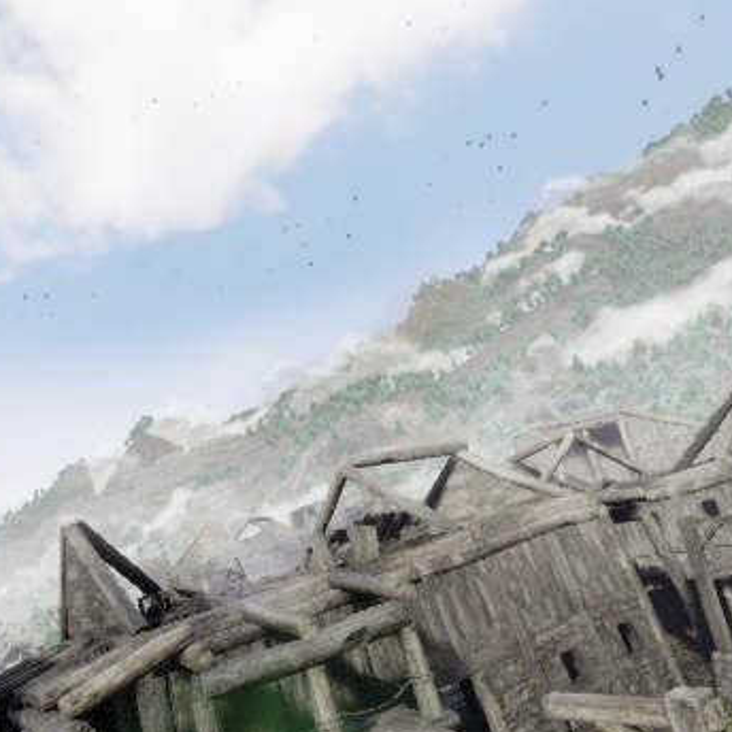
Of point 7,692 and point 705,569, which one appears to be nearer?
point 7,692

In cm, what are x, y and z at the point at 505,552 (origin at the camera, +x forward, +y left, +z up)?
(1867, -360, -515)

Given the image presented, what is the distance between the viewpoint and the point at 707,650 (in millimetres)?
21550

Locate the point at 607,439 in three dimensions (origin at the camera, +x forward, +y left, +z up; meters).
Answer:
(52.06, -16.63, -5.84)

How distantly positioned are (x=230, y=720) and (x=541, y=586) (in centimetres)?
955

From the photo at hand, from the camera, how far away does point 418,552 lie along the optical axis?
17102mm

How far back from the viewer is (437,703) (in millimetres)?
12990

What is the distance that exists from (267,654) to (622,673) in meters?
11.8

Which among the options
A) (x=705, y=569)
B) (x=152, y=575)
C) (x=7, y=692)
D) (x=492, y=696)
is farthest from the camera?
(x=152, y=575)

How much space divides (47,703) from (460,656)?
9709 millimetres

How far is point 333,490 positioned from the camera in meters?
22.9

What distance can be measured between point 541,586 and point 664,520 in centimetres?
1089

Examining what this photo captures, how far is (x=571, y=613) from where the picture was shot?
19016 millimetres

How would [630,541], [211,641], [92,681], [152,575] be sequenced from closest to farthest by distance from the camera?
[92,681] < [211,641] < [630,541] < [152,575]

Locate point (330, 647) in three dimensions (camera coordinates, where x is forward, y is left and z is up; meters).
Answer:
(12.21, 0.67, -5.33)

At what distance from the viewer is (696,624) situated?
21.6 meters

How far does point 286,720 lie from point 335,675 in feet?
5.07

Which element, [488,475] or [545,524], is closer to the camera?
[545,524]

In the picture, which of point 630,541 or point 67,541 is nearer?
point 67,541

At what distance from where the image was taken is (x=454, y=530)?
18.7 metres

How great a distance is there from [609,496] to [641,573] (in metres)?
6.08

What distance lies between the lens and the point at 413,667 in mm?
13149

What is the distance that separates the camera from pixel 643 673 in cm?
1946
